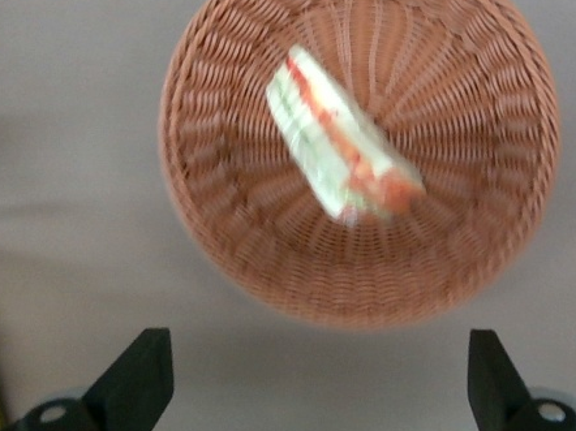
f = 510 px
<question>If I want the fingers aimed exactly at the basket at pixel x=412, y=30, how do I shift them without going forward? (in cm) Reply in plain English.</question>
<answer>About 5cm right and 12cm up.</answer>
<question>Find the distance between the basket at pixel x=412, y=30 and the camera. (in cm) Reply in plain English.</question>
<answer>That's 39cm.</answer>
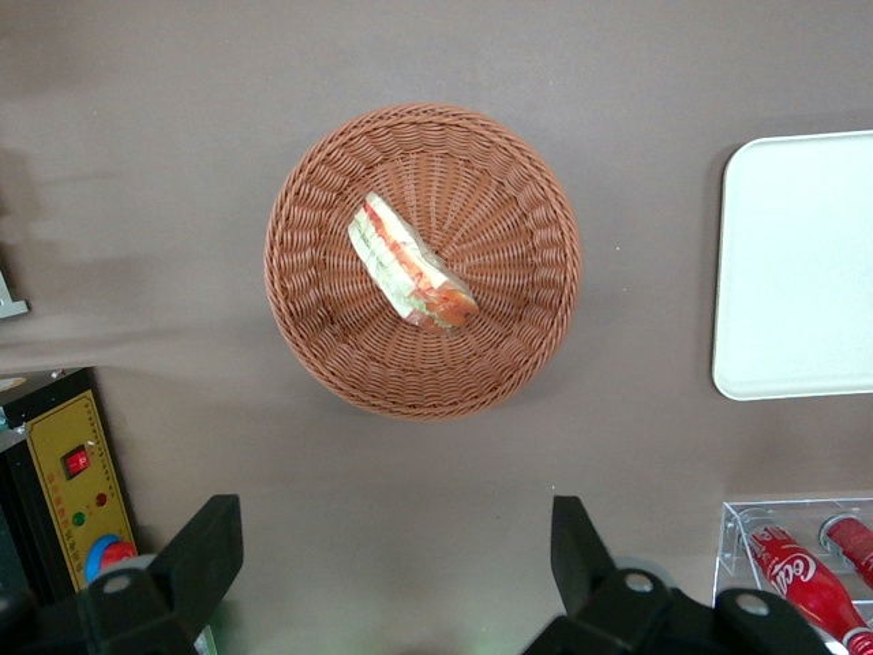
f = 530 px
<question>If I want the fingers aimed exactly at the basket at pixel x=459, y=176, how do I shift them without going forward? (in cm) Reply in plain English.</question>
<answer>About 3cm right and 14cm up.</answer>
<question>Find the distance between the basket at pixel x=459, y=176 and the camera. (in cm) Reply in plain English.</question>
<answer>That's 51cm.</answer>
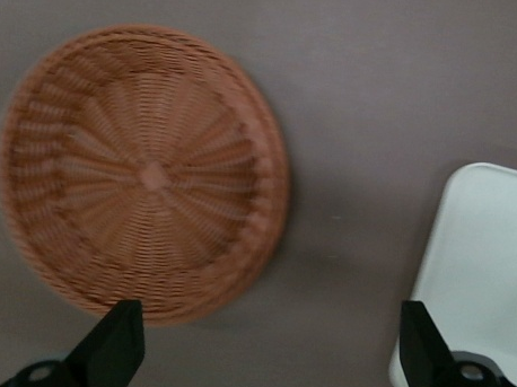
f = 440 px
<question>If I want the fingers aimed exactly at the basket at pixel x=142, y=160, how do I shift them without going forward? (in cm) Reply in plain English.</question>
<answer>About 16cm left and 1cm up.</answer>
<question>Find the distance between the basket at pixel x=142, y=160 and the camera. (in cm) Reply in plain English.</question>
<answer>That's 46cm.</answer>
